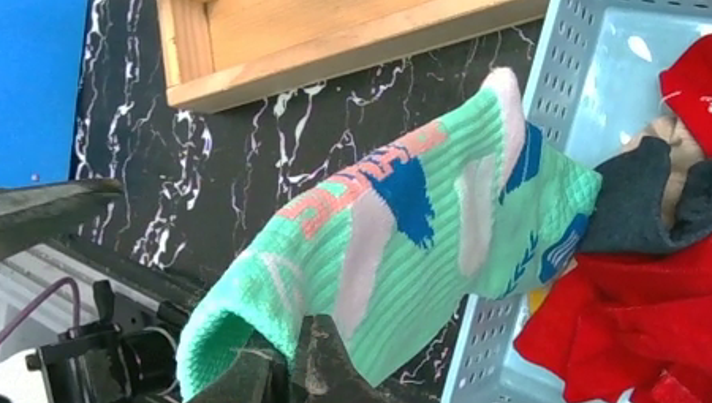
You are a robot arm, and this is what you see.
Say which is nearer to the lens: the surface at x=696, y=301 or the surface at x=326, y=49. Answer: the surface at x=696, y=301
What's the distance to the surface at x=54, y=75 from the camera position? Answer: 0.704 m
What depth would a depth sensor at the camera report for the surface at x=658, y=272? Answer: 0.356 m
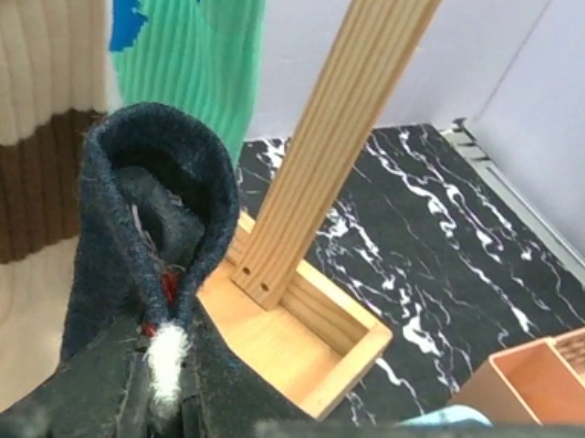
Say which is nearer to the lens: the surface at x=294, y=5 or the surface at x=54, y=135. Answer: the surface at x=54, y=135
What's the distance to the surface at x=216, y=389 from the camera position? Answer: 0.088 m
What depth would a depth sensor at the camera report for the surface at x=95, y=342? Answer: 0.106 m
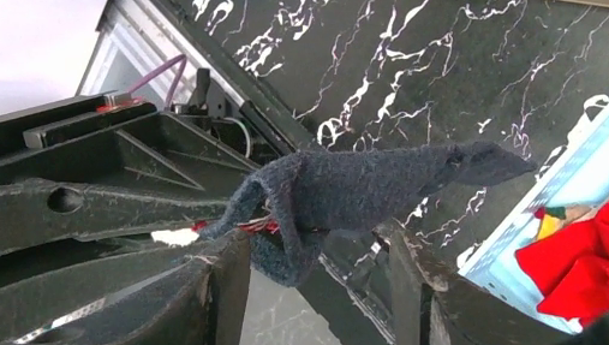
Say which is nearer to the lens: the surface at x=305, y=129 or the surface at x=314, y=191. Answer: the surface at x=314, y=191
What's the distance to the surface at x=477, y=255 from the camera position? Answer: 0.407 m
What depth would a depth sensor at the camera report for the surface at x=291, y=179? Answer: 0.160 m
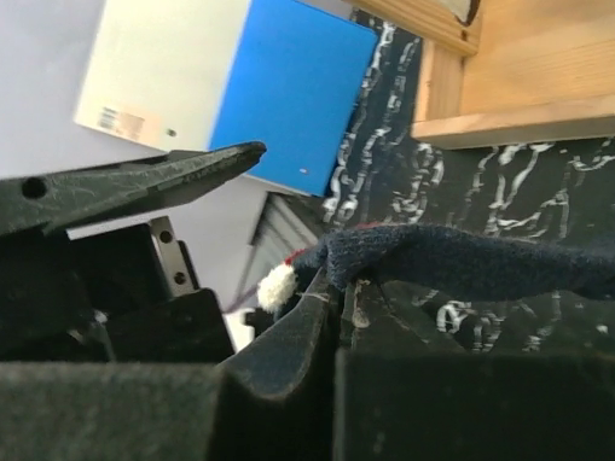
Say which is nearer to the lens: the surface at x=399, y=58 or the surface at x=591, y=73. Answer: the surface at x=591, y=73
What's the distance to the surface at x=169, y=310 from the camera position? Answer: 0.235 m
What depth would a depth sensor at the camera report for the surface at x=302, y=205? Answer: 0.764 m
